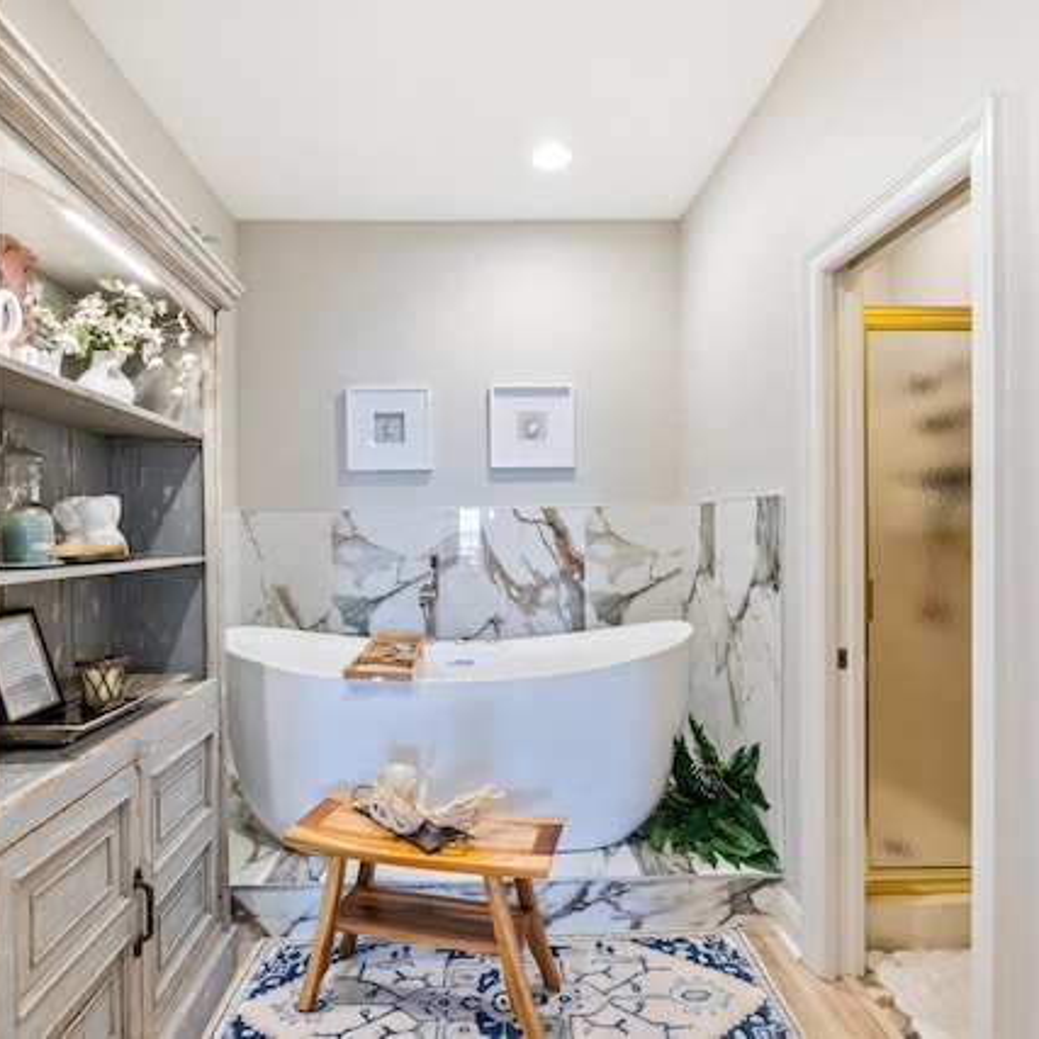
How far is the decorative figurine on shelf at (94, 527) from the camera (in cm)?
162.1
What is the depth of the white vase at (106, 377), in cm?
169.7
